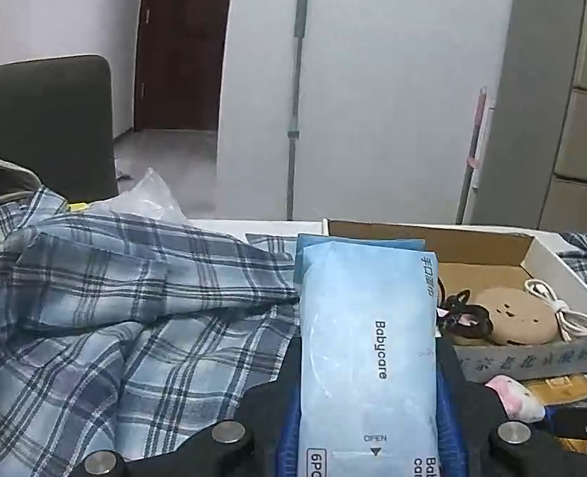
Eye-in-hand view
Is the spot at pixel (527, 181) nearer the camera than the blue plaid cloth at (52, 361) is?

no

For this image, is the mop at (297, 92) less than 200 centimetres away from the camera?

yes

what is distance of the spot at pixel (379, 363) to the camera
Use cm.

About 10.0 centimetres from the camera.

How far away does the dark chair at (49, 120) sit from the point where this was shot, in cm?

Looks like 86.1 centimetres.

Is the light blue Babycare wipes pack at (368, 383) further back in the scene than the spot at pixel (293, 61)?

no

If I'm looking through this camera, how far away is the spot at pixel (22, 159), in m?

Maybe 0.854 metres.

